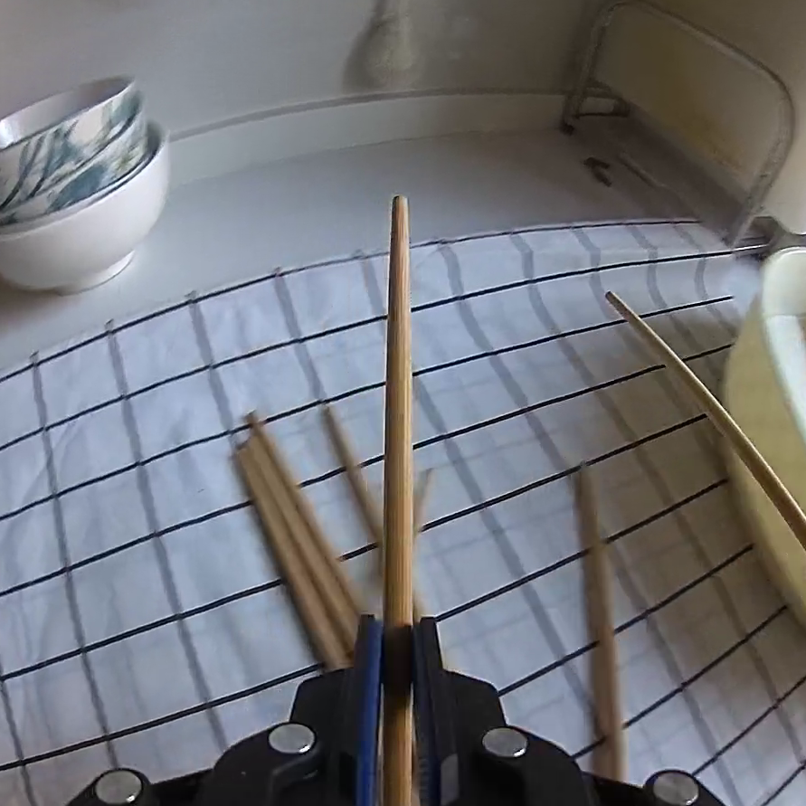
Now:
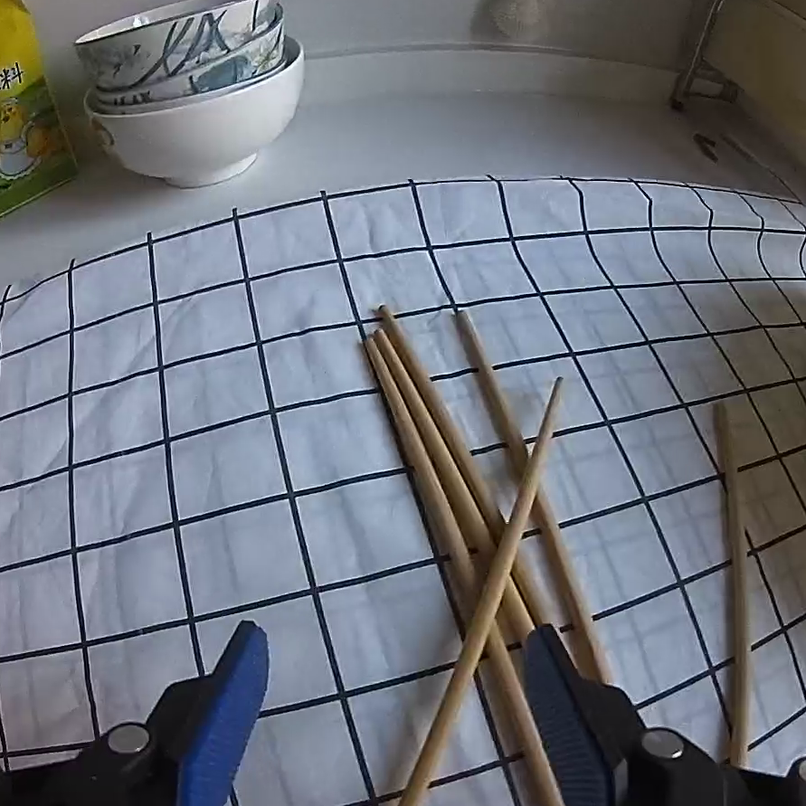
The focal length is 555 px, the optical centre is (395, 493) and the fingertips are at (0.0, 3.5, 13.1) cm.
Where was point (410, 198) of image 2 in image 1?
[277, 290]
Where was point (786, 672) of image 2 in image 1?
[688, 728]
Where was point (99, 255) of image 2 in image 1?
out of view
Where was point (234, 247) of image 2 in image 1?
[111, 363]
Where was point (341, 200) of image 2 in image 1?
[209, 301]
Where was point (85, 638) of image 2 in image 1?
[22, 756]
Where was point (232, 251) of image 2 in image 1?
[110, 368]
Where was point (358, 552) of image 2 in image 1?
[244, 666]
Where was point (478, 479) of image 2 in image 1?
[349, 584]
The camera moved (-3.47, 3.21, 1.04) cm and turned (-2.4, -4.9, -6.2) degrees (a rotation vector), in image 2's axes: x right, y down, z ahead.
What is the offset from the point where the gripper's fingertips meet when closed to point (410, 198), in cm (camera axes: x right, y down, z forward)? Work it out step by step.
Match in image 1: (277, 290)
Lens distortion: too large to triangulate
Depth ≈ 26.1 cm
Right of the camera ≈ 0.8 cm
Down from the camera ≈ -15.4 cm
From the fingertips = (right, down, depth) − fingertips = (0.8, -15.4, 26.1) − (0.0, 3.5, 13.1) = (0.8, -18.9, 13.0) cm
Is that point where the fingertips would close? no
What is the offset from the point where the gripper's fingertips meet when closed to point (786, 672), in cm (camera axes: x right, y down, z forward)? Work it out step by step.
Match in image 1: (688, 728)
Lens distortion: too large to triangulate
Depth ≈ 18.8 cm
Right of the camera ≈ 17.0 cm
Down from the camera ≈ 7.8 cm
From the fingertips = (right, down, depth) − fingertips = (17.0, 7.8, 18.8) − (0.0, 3.5, 13.1) = (17.0, 4.3, 5.7) cm
Is that point where the fingertips would close? no
